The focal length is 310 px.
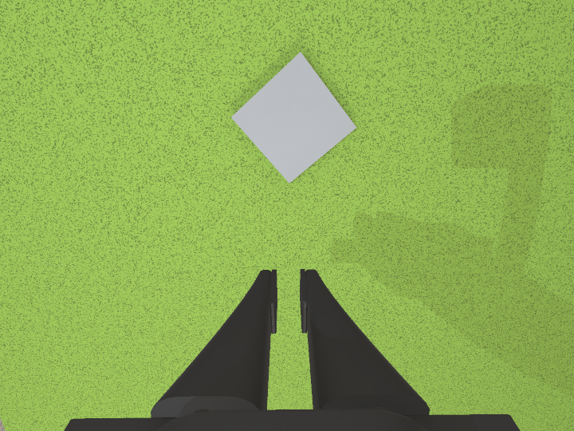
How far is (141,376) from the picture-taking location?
1.121ft

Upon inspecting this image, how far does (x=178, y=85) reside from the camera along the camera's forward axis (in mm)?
234

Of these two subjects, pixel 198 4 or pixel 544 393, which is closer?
pixel 198 4

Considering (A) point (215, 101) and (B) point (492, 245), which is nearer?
(A) point (215, 101)

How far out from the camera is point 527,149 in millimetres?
259

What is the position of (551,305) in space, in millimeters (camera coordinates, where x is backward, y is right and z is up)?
(-319, 270, -92)

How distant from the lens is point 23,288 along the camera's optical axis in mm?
296

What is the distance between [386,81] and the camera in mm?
236

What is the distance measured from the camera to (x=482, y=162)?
0.26 meters

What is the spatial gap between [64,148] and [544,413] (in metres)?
0.59

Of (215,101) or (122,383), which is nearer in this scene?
(215,101)

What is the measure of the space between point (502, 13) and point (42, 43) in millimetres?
327

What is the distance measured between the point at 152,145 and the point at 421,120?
0.705 ft

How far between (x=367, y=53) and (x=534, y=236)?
22.7 cm

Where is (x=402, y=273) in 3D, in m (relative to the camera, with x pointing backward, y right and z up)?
(-0.301, 0.111, -0.056)

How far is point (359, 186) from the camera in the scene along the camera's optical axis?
267 mm

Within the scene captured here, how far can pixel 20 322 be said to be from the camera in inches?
12.24
